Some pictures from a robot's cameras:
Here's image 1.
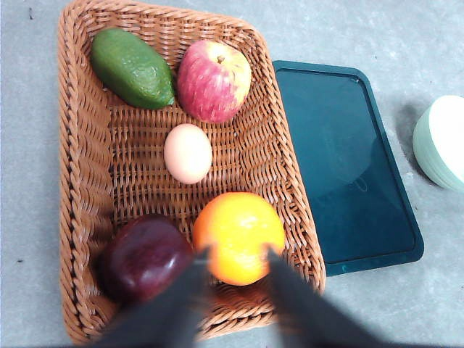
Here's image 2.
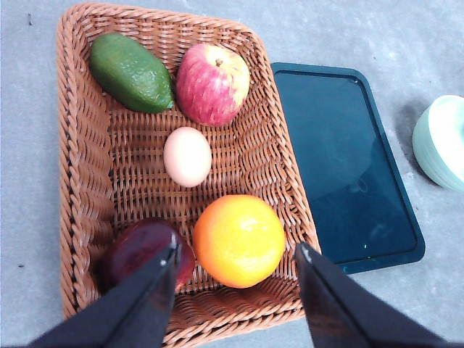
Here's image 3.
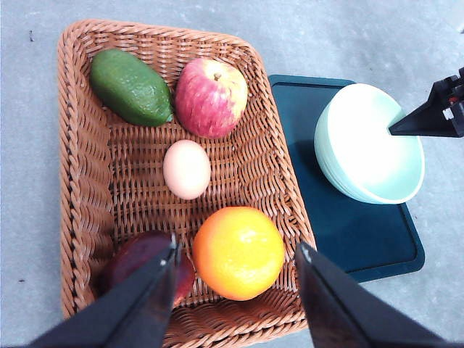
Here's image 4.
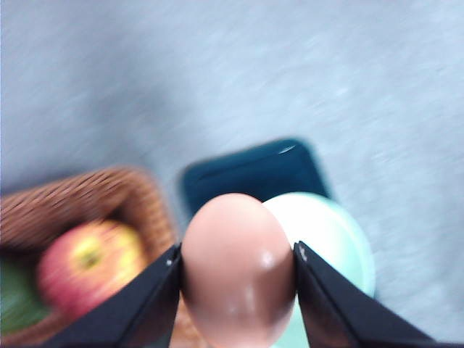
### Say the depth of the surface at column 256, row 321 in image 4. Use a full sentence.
As far as I can tell, the surface at column 256, row 321 in image 4 is 10.0 cm from the camera.

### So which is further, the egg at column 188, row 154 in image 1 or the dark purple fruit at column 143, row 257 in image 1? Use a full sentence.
Between the egg at column 188, row 154 in image 1 and the dark purple fruit at column 143, row 257 in image 1, the object deeper in the scene is the egg.

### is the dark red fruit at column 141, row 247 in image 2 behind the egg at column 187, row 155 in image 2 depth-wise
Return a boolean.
false

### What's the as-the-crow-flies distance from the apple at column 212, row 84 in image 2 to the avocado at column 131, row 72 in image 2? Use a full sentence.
The distance of the apple at column 212, row 84 in image 2 from the avocado at column 131, row 72 in image 2 is about 7.1 cm.

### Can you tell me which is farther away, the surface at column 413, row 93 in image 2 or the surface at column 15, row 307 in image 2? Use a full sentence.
For the surface at column 413, row 93 in image 2 versus the surface at column 15, row 307 in image 2, the deeper object is the surface at column 413, row 93 in image 2.

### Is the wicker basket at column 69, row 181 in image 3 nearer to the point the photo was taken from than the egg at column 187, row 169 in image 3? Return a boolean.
true

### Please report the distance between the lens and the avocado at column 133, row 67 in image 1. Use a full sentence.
Measured from the camera, the avocado at column 133, row 67 in image 1 is 29.0 cm away.

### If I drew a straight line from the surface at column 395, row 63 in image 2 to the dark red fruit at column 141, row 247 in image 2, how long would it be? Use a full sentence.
The segment joining the surface at column 395, row 63 in image 2 and the dark red fruit at column 141, row 247 in image 2 has a length of 48.7 cm.

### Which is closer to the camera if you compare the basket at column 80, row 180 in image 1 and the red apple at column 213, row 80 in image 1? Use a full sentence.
Of the basket at column 80, row 180 in image 1 and the red apple at column 213, row 80 in image 1, the shallower in depth is the basket.

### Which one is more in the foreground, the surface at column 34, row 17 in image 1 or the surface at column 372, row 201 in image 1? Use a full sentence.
Comparing the surface at column 34, row 17 in image 1 and the surface at column 372, row 201 in image 1, the smaller distance from the camera belongs to the surface at column 34, row 17 in image 1.

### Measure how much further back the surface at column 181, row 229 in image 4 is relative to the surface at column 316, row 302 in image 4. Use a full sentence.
The depth gap between the surface at column 316, row 302 in image 4 and the farther surface at column 181, row 229 in image 4 is 24.0 cm.

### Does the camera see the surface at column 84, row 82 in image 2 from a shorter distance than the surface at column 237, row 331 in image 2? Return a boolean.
false

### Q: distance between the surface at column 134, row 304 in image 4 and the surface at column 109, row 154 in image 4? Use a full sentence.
The segment joining the surface at column 134, row 304 in image 4 and the surface at column 109, row 154 in image 4 has a length of 28.4 cm.

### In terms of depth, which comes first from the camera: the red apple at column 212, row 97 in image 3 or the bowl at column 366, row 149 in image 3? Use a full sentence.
Between the red apple at column 212, row 97 in image 3 and the bowl at column 366, row 149 in image 3, the one that comes first in depth is the red apple.

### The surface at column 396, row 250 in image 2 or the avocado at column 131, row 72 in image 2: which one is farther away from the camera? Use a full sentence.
In terms of distance to the camera, between the surface at column 396, row 250 in image 2 and the avocado at column 131, row 72 in image 2 the larger belongs to the surface at column 396, row 250 in image 2.

